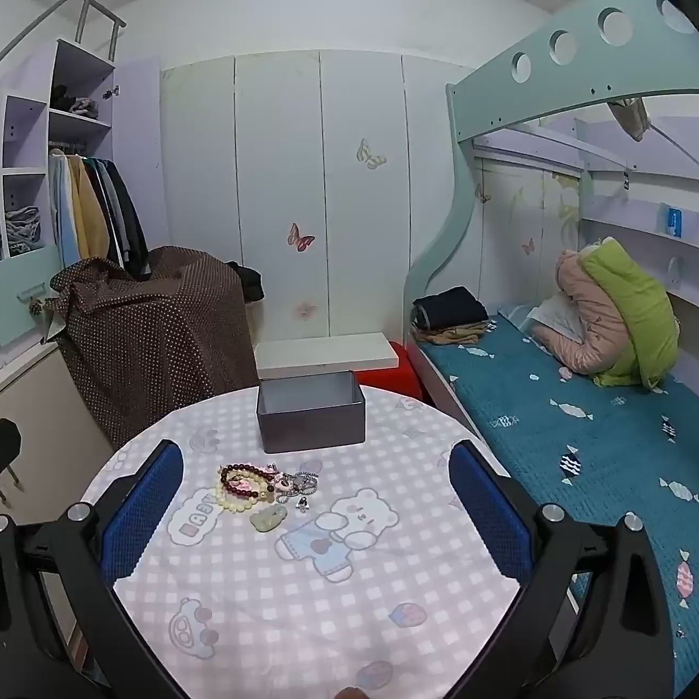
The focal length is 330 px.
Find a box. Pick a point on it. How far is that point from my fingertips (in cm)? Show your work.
Where the fingertips would meet: pixel (318, 441), depth: about 12.9 cm
Box: pixel (302, 413), depth: about 42.4 cm
Forward = object depth - fingertip depth = 42.4 - 12.9 = 29.5 cm
Right of the fingertips: about -1.8 cm
Down from the fingertips: about 4.5 cm
Total distance = sqrt(forward^2 + right^2 + down^2) = sqrt(29.5^2 + (-1.8)^2 + 4.5^2) = 29.9 cm
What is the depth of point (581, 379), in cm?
99.2
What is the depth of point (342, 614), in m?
0.226
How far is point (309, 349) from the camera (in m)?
1.533
